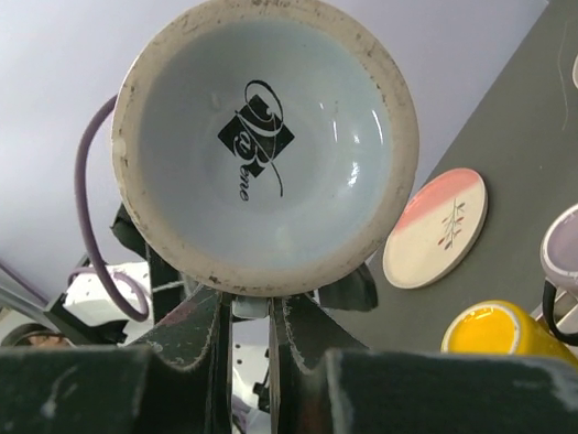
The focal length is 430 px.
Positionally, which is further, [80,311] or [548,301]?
[80,311]

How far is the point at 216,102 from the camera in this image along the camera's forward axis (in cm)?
9.4

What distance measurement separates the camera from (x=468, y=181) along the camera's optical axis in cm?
66.0

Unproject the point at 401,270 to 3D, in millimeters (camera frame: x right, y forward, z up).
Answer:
(175, 688, -83)

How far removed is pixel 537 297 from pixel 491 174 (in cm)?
23.4

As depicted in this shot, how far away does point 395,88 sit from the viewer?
0.297 ft

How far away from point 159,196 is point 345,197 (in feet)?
0.134

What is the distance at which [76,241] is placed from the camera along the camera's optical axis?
0.779 m

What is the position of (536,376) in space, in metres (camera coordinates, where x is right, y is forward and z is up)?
(0.019, 0.035, -0.012)

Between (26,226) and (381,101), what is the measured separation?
0.836 m

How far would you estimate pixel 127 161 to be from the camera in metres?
0.087

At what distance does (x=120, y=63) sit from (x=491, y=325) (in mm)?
672

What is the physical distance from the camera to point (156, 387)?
0.033 metres

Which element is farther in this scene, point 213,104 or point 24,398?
point 213,104

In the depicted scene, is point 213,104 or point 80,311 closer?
point 213,104

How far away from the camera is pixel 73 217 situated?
76.7 cm

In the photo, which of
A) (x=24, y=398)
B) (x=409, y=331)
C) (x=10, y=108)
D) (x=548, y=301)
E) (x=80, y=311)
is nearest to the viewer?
(x=24, y=398)

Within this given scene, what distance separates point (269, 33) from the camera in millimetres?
87

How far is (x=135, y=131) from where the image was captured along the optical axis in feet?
0.284

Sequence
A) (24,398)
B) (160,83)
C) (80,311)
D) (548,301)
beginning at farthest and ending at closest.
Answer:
(80,311)
(548,301)
(160,83)
(24,398)

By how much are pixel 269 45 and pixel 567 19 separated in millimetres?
789

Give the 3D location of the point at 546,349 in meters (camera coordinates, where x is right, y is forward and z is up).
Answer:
(0.199, 0.343, -0.102)

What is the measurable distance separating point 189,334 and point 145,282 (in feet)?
1.214
